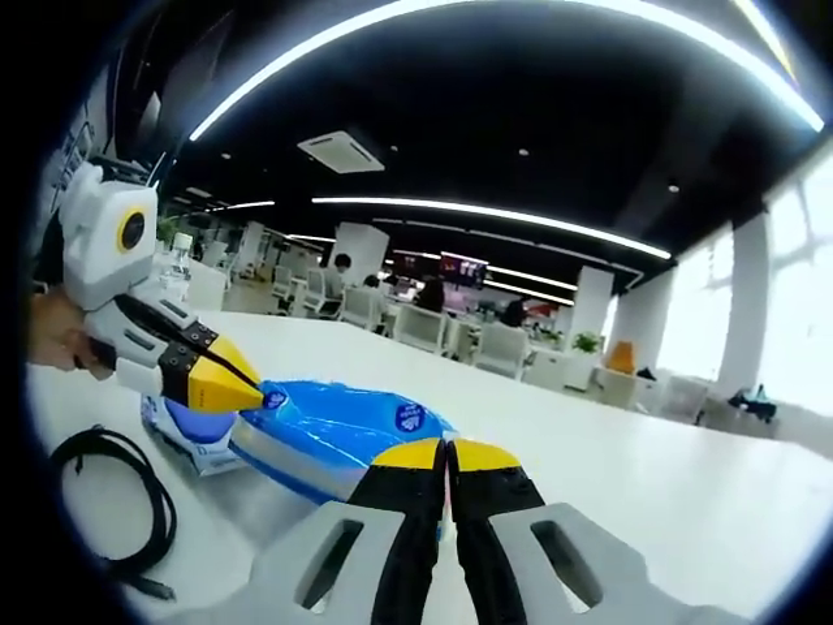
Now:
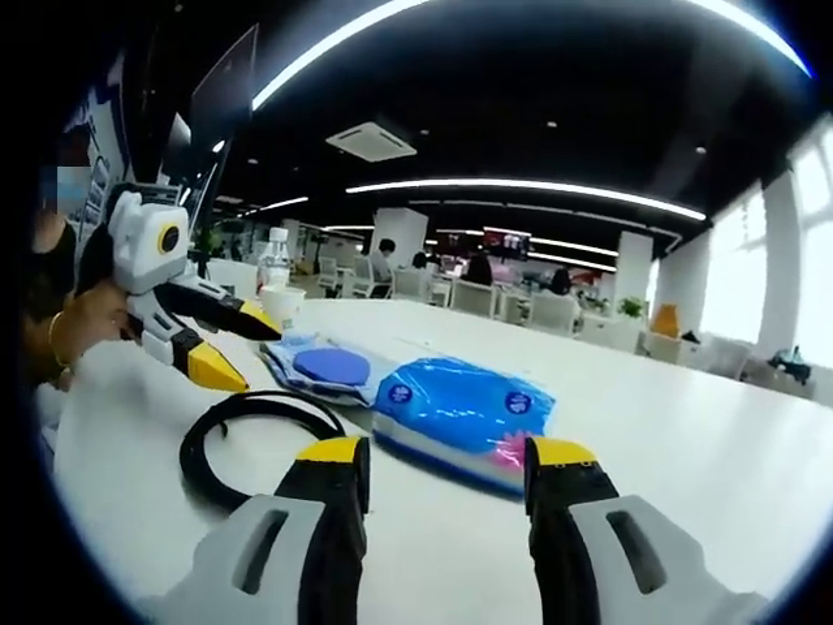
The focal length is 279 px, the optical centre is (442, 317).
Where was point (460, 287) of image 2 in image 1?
[409, 311]
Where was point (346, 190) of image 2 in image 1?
[312, 199]
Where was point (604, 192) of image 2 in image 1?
[568, 225]
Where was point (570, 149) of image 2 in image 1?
[540, 180]
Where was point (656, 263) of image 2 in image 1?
[615, 299]
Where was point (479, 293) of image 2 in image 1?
[428, 320]
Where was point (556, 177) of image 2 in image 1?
[522, 207]
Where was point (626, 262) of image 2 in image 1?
[585, 296]
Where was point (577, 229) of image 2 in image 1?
[537, 261]
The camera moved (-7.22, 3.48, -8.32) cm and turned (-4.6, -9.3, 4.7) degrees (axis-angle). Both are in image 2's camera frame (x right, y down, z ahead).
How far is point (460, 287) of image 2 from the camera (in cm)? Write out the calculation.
In image 1: (409, 311)
Lens distortion: small
Without the rotation = (409, 311) rotated by (4.6, 9.3, -4.7) degrees = (453, 289)
Parallax in x = 453 - 460 = -7 px, too small to triangulate
Estimated depth ≈ 286.8 cm
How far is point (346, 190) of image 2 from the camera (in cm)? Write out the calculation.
In image 1: (312, 199)
Lens distortion: too large to triangulate
Estimated depth ≈ 473.8 cm
